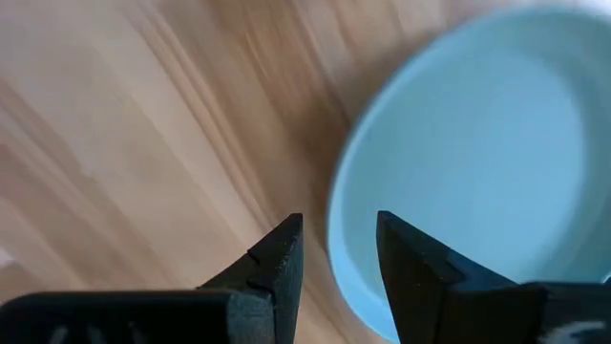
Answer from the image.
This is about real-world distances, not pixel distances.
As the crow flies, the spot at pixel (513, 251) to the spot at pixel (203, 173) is 190 millimetres.
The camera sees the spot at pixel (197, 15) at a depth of 123 millimetres.
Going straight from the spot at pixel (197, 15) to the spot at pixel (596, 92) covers 202 millimetres.
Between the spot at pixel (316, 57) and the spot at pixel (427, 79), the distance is 53 millimetres.
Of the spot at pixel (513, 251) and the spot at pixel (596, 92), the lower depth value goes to the spot at pixel (596, 92).
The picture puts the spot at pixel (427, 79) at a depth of 144 millimetres.
